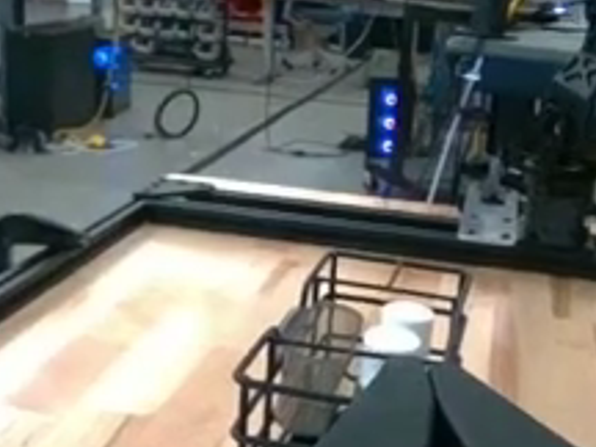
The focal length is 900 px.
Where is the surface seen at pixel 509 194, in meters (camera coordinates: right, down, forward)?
(0.216, -0.029, 0.902)

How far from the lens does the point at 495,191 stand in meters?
0.906

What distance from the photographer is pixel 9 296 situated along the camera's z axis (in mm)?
669

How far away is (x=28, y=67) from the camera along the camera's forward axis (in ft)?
13.033

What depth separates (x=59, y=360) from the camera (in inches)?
23.97

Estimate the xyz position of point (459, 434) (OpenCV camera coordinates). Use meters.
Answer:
(0.016, 0.020, 0.085)

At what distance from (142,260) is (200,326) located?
153mm

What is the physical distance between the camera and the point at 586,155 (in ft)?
2.490

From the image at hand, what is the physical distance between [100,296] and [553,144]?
405mm

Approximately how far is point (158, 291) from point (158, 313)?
40 millimetres

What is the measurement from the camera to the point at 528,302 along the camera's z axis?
2.491 feet

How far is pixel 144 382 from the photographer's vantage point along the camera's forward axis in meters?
0.587

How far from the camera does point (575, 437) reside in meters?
0.546

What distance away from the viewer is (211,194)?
37.61 inches

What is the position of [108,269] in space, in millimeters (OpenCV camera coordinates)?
(-161, 39, 776)

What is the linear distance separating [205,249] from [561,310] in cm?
32.6
